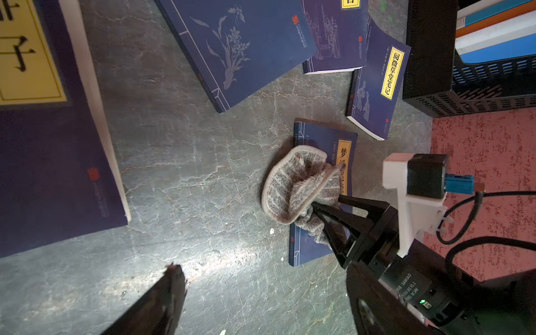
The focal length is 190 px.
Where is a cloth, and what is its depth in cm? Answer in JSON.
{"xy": [302, 180], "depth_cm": 25.1}
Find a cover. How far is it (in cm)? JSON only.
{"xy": [60, 199], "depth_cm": 11.2}
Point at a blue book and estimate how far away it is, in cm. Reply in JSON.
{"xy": [244, 41], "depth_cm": 19.1}
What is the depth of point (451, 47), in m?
0.398
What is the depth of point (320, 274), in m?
0.307
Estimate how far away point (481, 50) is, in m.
0.404
